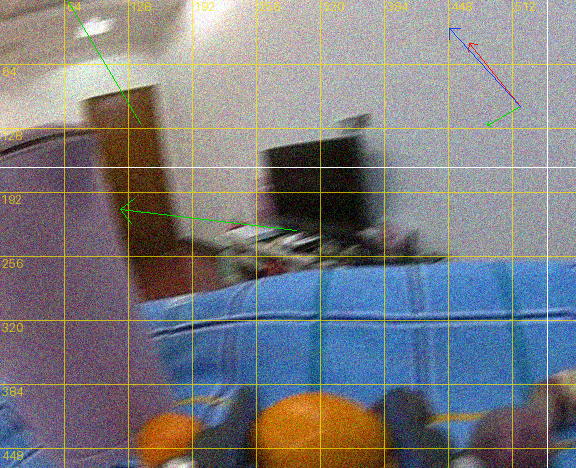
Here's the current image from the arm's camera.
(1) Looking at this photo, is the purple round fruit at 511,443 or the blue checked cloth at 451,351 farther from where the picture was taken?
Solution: the blue checked cloth
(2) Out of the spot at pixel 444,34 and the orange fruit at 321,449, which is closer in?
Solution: the orange fruit at 321,449
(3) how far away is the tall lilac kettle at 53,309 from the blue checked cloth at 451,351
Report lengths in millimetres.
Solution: 276 millimeters
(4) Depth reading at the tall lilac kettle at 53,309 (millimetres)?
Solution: 188 millimeters
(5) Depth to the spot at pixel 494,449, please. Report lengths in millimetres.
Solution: 127 millimeters
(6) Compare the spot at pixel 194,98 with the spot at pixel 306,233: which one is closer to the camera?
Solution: the spot at pixel 306,233
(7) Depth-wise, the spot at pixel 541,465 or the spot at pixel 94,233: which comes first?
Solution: the spot at pixel 541,465
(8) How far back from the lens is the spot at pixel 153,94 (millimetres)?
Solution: 4094 millimeters
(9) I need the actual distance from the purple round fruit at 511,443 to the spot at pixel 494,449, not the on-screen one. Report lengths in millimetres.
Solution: 9 millimeters
